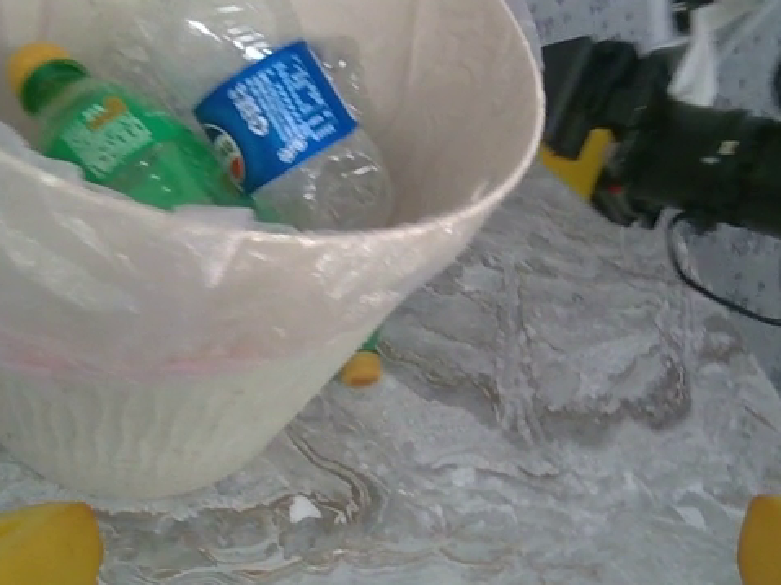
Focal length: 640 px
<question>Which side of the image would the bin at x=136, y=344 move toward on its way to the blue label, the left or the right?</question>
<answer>right</answer>
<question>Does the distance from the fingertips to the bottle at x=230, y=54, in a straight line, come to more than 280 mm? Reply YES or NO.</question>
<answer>NO</answer>
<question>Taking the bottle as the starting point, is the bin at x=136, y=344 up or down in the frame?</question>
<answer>down</answer>
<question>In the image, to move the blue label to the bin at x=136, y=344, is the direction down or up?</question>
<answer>down</answer>
